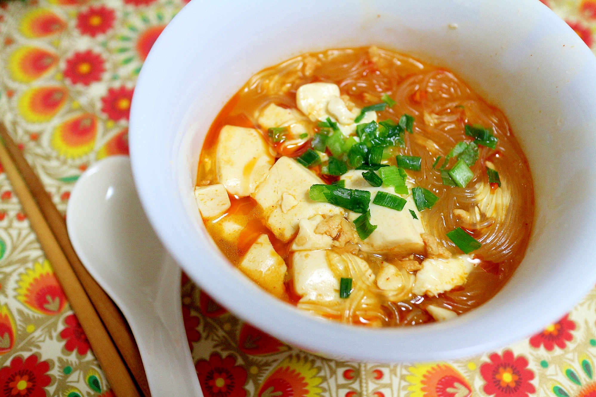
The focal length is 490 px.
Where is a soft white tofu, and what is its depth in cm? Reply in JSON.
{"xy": [290, 198], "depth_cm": 19.3}
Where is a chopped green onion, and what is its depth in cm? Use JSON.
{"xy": [341, 197], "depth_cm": 19.0}
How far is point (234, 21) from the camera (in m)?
0.185
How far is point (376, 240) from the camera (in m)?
0.187
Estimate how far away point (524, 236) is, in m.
0.190
